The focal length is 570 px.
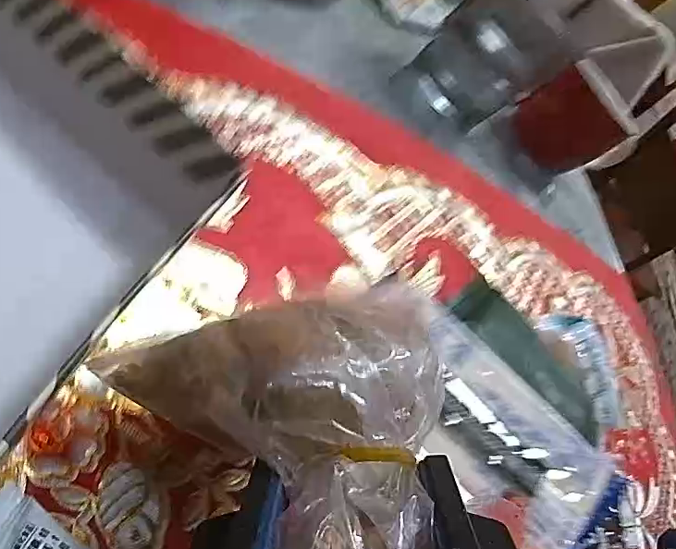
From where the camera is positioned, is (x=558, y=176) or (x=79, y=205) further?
(x=558, y=176)

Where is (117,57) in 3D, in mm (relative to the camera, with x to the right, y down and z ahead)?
(-67, -68, 157)

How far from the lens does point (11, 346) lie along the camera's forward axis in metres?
0.133

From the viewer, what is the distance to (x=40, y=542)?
106 mm

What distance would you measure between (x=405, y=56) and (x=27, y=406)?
376mm

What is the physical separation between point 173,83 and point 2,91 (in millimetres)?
79

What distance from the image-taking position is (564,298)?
14.60 inches

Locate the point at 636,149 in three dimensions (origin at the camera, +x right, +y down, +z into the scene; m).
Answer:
(0.964, -0.431, 1.648)

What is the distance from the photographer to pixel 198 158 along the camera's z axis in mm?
167

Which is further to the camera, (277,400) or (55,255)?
(55,255)

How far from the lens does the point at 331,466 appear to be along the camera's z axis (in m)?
0.110

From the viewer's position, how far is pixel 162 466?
0.144 m

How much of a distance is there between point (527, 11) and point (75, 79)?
295 millimetres

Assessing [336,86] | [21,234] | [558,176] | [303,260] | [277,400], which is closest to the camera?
[277,400]

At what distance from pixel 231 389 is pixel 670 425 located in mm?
425

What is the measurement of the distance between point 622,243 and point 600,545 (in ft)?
5.743

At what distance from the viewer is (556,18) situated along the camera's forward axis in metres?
0.357

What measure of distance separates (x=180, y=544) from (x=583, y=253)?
0.408 meters

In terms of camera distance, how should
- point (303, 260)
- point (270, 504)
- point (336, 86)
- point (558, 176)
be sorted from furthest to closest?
point (558, 176), point (336, 86), point (303, 260), point (270, 504)

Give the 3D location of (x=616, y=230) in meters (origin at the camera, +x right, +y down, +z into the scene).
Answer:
(0.923, -0.165, 1.739)

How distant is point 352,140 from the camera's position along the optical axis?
0.292 m

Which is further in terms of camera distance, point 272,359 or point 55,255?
point 55,255

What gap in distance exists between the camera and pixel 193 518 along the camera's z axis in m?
0.141
